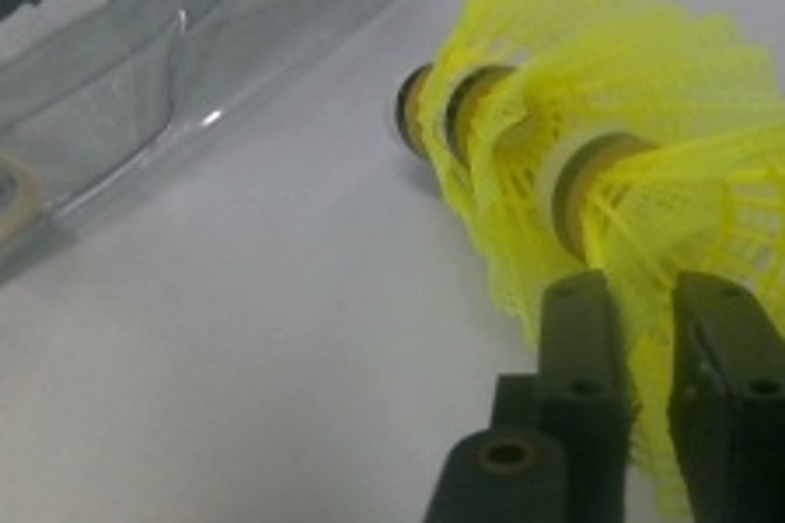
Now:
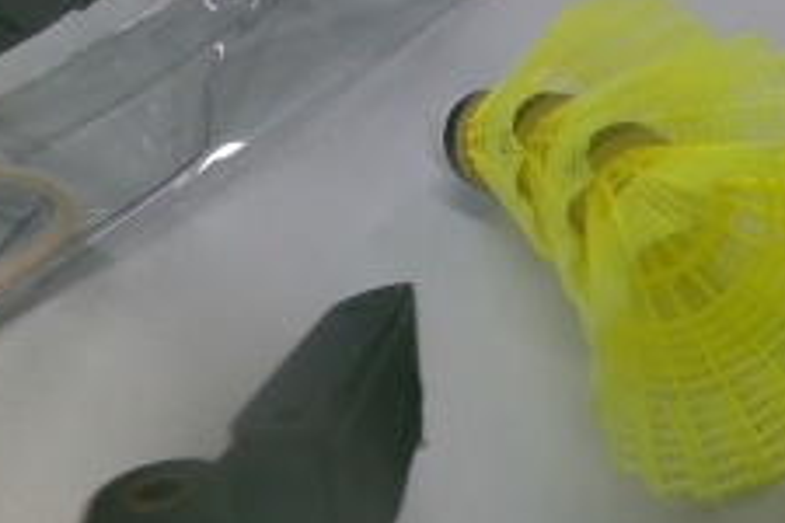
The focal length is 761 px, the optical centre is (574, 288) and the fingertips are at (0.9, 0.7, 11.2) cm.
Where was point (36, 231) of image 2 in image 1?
[1, 210]
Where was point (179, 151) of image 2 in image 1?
[144, 129]
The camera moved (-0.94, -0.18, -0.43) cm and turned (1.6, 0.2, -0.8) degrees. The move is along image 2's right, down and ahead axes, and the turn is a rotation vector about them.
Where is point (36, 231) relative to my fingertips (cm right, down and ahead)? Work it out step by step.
Match in image 1: (1, 210)
Lens distortion: small
With the camera's turn undone = (1, 210) rotated by (-1.6, -0.2, 0.8) degrees = (-1, 223)
Disparity in x = -1 − 36 = -37 px
Pixels from centre = -1 − 574 = -575 px
Depth = (focal length × move right − pixels from centre × move ahead) / disparity = (761 × (-0.94) − (-575) × (-0.43)) / (-37) = (-715.34 − 247.25) / (-37) = -962.59 / (-37) = 26.0 cm
Right of the camera ≈ -18.6 cm
Down from the camera ≈ -2.0 cm
Offset = (right, down, depth) − fingertips = (-18.6, -2.0, 26.0) − (0.9, 0.7, 11.2) = (-19.5, -2.7, 14.8) cm
Between the fingers? no
